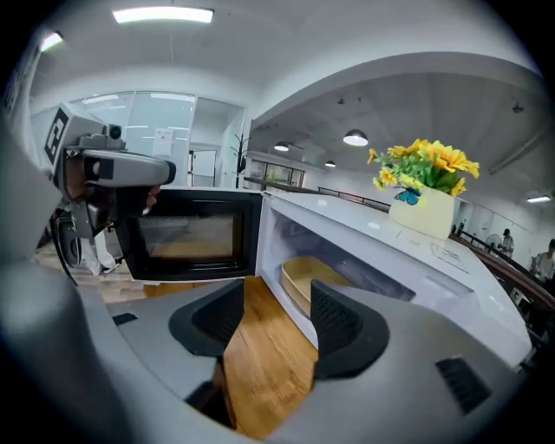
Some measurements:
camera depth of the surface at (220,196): 24cm.
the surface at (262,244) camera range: 32cm.
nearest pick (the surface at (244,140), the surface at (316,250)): The surface at (316,250).
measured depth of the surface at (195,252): 28cm.
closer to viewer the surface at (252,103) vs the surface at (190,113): The surface at (190,113).
